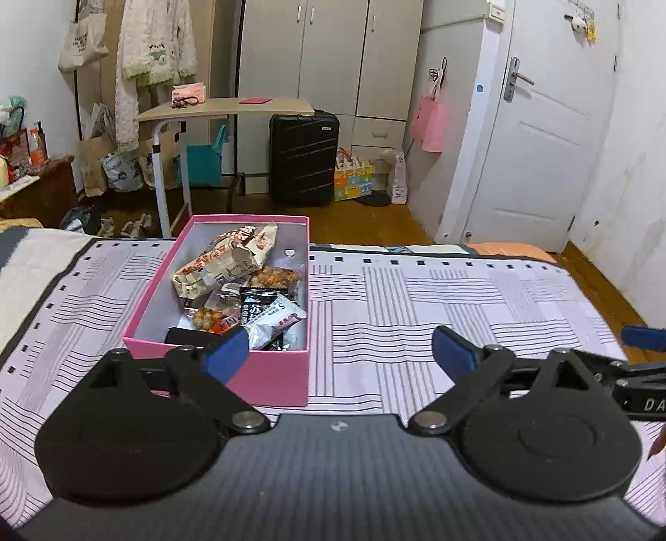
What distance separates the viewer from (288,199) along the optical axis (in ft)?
5.552

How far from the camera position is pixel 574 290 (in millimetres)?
571

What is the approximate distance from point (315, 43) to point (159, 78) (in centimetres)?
84.1

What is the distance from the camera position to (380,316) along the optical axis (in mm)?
482

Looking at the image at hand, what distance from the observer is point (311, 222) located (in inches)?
63.98

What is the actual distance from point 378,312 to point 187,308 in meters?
0.296

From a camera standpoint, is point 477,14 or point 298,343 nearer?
point 298,343

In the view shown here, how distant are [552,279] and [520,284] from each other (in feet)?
0.378

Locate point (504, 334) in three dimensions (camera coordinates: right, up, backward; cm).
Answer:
(28.2, -12.8, -45.8)

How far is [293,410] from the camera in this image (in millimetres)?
336

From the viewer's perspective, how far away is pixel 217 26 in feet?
4.176

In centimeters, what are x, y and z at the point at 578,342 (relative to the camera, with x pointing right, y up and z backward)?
(44.9, -15.6, -43.1)

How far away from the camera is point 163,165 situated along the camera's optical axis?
4.302ft

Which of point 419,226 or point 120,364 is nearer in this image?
point 120,364

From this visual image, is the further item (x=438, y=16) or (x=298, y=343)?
(x=438, y=16)

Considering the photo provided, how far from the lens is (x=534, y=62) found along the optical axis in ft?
3.346

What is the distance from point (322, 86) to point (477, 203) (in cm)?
105.5
